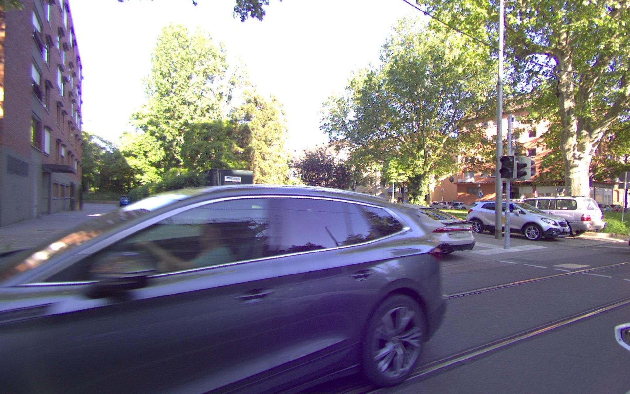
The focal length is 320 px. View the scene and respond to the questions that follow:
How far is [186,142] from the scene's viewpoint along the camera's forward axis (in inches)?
1606

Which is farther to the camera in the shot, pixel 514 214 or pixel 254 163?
pixel 254 163

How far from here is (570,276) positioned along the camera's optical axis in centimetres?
653

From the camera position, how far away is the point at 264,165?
38.4 meters

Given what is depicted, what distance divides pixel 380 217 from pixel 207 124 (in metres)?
40.9

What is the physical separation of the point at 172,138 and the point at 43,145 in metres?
33.0

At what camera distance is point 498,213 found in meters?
13.7

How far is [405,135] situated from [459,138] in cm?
927

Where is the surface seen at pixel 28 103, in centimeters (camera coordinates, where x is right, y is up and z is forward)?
(-1655, 528, 1852)

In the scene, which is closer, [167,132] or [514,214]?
[514,214]

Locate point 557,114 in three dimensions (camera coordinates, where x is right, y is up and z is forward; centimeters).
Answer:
(1256, 428, 1690)

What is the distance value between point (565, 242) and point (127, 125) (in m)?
78.1

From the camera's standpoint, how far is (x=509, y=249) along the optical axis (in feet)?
33.6

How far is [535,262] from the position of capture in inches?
313

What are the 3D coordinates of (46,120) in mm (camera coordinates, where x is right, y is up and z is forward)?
(-19891, 5541, 23721)

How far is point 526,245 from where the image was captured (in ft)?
37.2

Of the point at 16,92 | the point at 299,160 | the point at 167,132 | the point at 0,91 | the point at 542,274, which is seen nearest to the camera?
the point at 542,274

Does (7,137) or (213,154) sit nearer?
(7,137)

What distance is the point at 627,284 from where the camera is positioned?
6.00 meters

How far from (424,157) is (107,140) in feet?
217

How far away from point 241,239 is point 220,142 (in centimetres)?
3771

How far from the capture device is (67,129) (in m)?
35.6

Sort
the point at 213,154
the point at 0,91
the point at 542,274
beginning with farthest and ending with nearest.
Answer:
the point at 213,154 > the point at 0,91 > the point at 542,274
